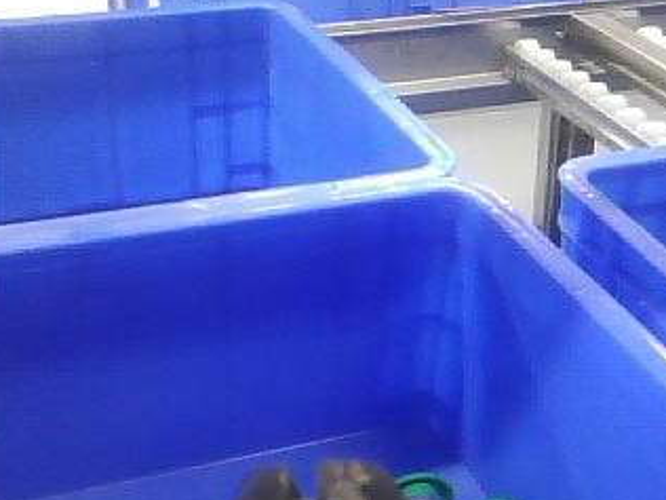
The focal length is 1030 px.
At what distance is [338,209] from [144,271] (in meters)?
0.102

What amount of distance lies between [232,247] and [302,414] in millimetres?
124

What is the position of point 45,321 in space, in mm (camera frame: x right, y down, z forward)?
(-139, 35, 495)

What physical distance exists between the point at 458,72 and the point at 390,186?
77.4 centimetres

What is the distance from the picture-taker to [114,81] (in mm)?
782

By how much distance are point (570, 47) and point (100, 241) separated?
0.935 metres

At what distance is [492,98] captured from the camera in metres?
1.277

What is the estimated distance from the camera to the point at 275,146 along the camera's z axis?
82.9 centimetres

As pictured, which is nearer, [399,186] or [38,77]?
[399,186]

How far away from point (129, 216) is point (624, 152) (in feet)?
0.908

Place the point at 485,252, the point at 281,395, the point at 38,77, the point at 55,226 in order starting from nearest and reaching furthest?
the point at 55,226
the point at 485,252
the point at 281,395
the point at 38,77

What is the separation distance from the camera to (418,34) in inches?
49.33

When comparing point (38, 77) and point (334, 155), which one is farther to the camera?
point (38, 77)

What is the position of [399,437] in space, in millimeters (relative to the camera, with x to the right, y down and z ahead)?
(39, 111, 606)

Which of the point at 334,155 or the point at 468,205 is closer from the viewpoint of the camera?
the point at 468,205

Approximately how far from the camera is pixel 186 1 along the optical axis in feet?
4.994

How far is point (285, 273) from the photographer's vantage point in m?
0.532

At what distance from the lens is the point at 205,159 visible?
83.3 cm

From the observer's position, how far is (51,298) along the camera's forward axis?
49.0 centimetres

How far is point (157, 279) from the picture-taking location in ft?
1.660

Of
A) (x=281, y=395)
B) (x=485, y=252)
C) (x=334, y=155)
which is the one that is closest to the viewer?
(x=485, y=252)

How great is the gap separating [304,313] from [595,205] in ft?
0.525

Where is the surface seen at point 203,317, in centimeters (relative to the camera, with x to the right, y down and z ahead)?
(-6.7, 3.5, 52.7)
